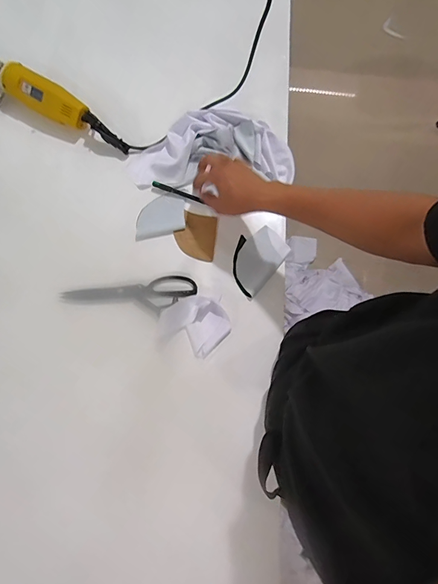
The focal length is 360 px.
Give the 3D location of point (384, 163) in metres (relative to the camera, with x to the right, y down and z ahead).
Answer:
(0.946, -0.739, 2.044)

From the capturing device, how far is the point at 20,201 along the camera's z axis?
665 millimetres

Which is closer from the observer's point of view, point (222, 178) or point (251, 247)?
point (222, 178)

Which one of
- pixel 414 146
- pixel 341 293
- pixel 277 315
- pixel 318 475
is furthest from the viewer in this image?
pixel 414 146

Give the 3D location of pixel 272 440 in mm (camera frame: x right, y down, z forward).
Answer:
(62, 171, 411)

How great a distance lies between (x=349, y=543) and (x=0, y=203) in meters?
0.735

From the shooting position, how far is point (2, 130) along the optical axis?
2.372 feet

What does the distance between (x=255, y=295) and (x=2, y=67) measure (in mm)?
640

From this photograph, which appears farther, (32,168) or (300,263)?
(300,263)

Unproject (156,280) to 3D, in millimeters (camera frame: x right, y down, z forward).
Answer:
(-108, -19, 614)

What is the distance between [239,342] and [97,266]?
0.279m

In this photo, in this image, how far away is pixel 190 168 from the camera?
696 mm

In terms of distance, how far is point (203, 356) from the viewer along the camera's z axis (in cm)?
57.9

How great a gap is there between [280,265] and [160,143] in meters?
0.332

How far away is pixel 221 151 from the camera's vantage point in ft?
2.246

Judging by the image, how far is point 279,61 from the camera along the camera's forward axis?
799mm

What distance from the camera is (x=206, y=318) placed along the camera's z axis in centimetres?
59.6

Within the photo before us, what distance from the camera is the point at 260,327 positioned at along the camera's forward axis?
1.951 ft

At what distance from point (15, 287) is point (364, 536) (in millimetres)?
611

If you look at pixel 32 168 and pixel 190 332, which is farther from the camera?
pixel 32 168

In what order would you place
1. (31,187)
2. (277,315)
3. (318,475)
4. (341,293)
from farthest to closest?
1. (341,293)
2. (31,187)
3. (277,315)
4. (318,475)

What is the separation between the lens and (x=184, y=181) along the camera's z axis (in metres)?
0.671

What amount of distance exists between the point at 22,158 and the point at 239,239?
0.456m
